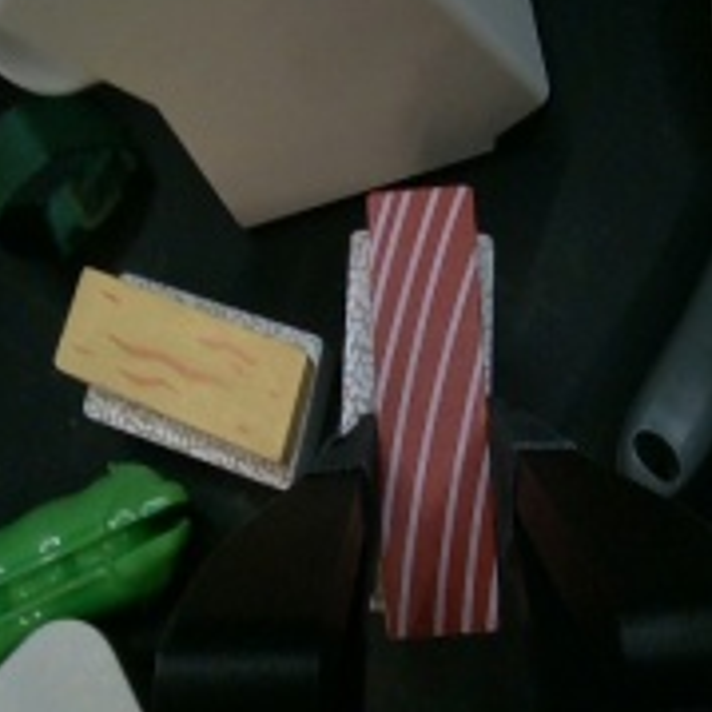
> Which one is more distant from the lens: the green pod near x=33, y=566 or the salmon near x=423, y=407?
the green pod
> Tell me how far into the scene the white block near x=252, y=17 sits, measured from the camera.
14.0 cm
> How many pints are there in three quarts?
There are six pints in three quarts.
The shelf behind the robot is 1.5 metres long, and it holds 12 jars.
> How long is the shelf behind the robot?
1.5 metres
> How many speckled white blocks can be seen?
Two
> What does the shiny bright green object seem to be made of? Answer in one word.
Plastic
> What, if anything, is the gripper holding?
It is holding a long red piece with white stripes.
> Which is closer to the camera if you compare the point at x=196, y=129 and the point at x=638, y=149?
the point at x=196, y=129
